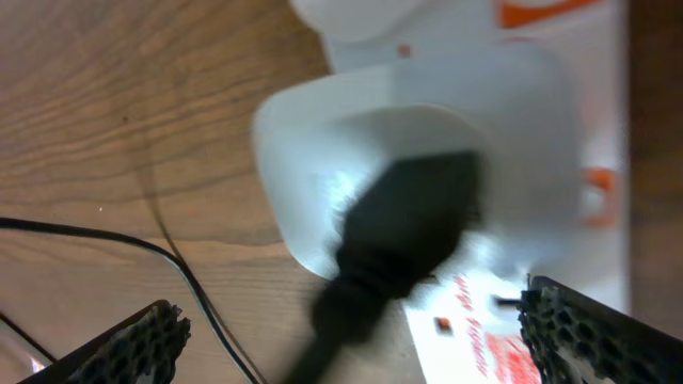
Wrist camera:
Compute the norm of the vector from the spot at (434,31) to the spot at (144,188). Report lengths in cm. Leave out the unit.

18.2

Of the spot at (49,303) and the spot at (281,271), which has the smaller depth?

spot at (281,271)

Looking at this photo, what's the depth of the spot at (600,238)? Report lengths in cm. Leave out the unit.

9.1

how far between the spot at (600,238) and the spot at (49,303)
Report lengths in cm. Leave out the unit.

44.9

Please identify which of the spot at (38,339) and the spot at (434,31) is nearest the camera.

spot at (434,31)

Tell me how far it is between the spot at (38,339) and the spot at (386,89). Report lengths in cm. Leave out the unit.

54.0

